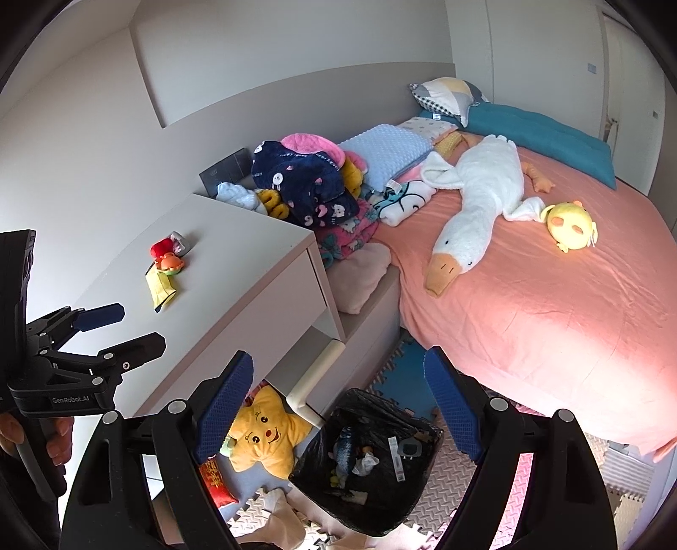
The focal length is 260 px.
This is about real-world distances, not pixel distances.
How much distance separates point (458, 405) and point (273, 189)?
67.3cm

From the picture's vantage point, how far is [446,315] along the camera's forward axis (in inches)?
27.97

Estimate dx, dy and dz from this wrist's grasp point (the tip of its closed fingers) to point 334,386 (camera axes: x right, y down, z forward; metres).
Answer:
(-0.011, 0.242, 0.541)

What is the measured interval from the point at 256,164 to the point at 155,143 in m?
0.314

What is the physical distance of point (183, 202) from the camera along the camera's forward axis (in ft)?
1.959

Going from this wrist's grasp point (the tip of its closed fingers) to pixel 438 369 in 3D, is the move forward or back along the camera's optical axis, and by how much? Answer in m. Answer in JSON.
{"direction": "back", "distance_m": 0.031}

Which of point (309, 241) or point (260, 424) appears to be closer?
point (309, 241)

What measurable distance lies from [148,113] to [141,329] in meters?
0.547

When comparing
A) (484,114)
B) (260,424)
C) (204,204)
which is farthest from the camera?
(484,114)

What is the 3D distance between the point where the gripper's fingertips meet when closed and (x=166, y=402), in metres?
0.286

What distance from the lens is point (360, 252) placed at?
0.718m

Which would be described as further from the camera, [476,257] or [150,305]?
[476,257]

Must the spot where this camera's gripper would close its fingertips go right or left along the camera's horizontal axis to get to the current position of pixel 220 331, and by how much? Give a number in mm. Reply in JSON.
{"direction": "left", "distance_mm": 154}

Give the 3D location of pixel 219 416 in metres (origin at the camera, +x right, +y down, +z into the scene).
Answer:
(-0.043, 0.047, 0.077)

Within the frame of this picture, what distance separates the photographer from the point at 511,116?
109.3cm

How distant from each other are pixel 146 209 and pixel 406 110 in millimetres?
1511

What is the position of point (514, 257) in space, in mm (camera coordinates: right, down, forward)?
(513, -80, 627)

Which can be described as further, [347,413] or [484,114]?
[484,114]

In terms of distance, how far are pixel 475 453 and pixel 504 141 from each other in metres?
1.189

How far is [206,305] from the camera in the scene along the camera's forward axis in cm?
32.1

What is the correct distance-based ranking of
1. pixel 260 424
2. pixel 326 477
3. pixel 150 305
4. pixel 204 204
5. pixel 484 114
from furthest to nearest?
pixel 484 114 → pixel 260 424 → pixel 326 477 → pixel 204 204 → pixel 150 305

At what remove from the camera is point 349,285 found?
66.8cm

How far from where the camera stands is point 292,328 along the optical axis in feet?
1.435

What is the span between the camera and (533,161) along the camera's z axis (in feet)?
3.281

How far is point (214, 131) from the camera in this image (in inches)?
23.51

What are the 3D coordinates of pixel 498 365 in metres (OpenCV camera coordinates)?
(0.508, 0.259, 0.683)

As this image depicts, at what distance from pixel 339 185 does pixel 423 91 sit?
1271mm
